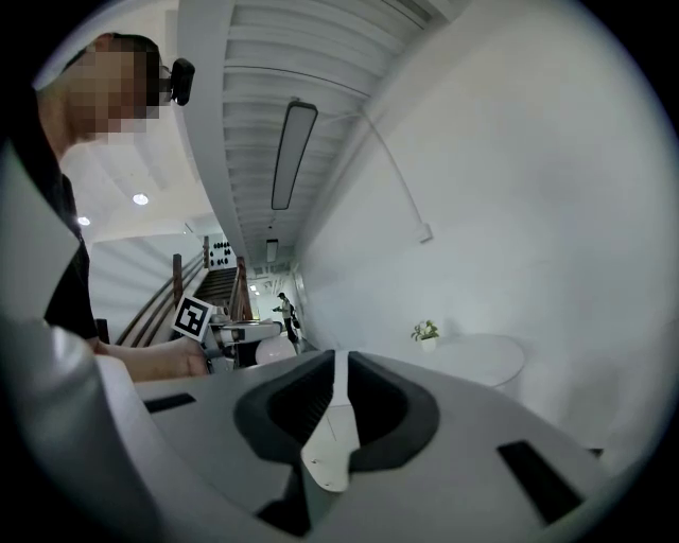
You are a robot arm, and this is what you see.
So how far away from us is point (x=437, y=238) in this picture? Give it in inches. Point (x=437, y=238) sits 29.9 in from the camera.
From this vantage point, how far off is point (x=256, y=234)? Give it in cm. The range from the camera to point (x=256, y=234) is 274.9 cm.
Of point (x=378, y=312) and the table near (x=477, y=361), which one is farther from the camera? Looking at the table near (x=477, y=361) and point (x=378, y=312), the one further back is point (x=378, y=312).
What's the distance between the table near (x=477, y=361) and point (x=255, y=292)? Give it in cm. The distance separating the table near (x=477, y=361) and point (x=255, y=292) is roughly 483.8 cm.
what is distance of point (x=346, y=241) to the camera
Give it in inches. In camera coordinates, point (x=346, y=241) has a depth of 63.1 in.
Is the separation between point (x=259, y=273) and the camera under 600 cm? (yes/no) yes
